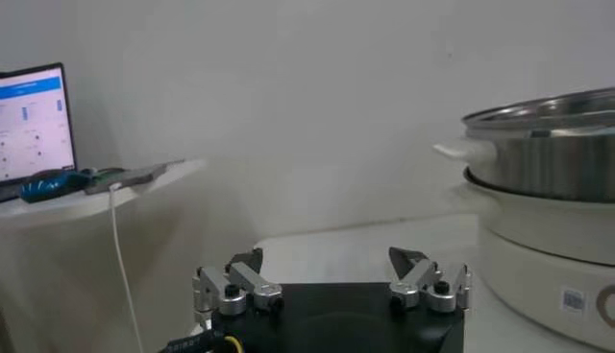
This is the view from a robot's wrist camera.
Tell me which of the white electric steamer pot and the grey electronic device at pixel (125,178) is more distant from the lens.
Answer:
the grey electronic device
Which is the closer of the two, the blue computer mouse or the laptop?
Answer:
the blue computer mouse
